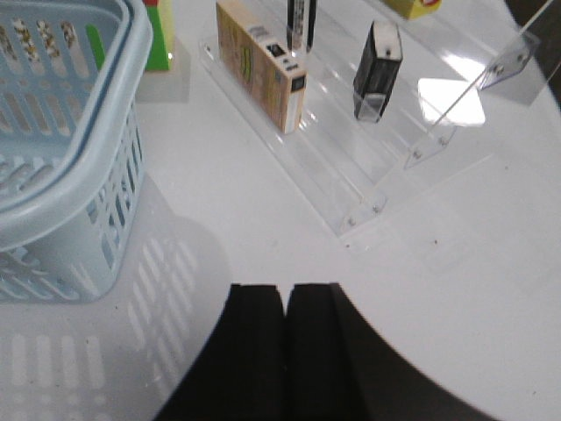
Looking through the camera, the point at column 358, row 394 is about 74 millimeters away.
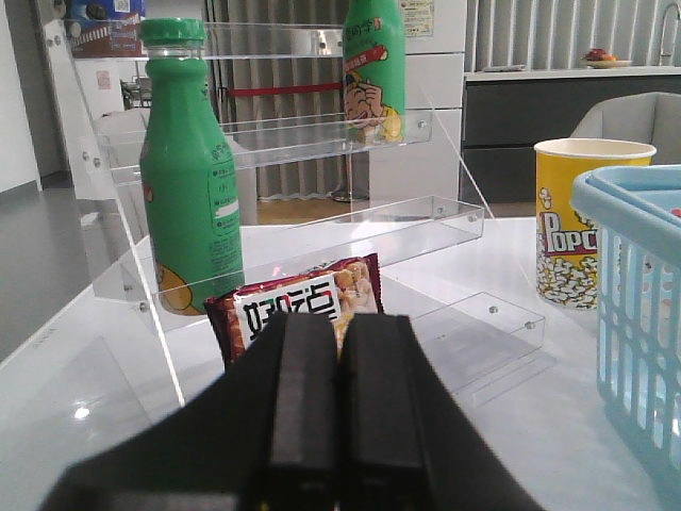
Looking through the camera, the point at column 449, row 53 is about 3300 millimeters away.
